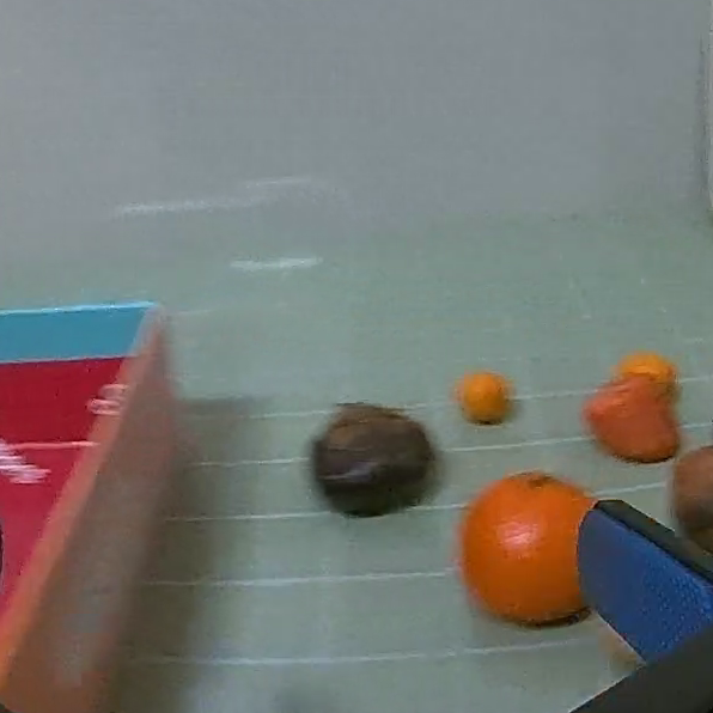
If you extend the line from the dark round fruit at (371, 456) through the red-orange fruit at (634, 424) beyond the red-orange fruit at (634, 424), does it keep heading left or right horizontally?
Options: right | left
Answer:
right
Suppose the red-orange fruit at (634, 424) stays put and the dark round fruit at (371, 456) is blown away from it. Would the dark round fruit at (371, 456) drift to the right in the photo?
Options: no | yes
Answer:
no
